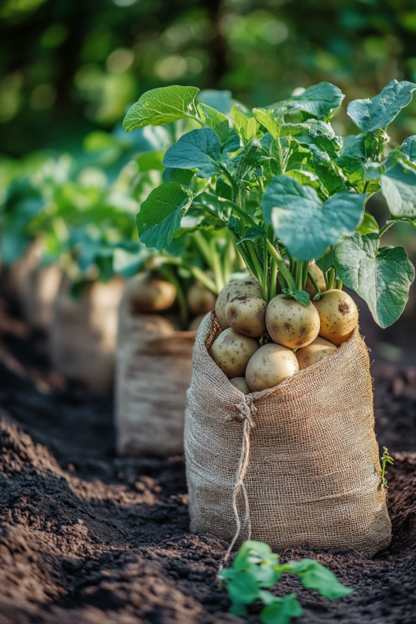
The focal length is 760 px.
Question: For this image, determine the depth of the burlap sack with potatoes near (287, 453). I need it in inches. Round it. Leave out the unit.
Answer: 36

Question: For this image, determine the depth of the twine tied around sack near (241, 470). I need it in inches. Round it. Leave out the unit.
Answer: 36

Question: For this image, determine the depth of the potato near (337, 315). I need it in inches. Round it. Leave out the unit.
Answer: 37

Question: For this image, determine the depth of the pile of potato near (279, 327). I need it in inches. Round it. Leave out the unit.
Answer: 36

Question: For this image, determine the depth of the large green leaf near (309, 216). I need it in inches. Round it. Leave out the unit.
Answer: 32

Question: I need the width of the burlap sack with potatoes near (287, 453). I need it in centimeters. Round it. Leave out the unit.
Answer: 29

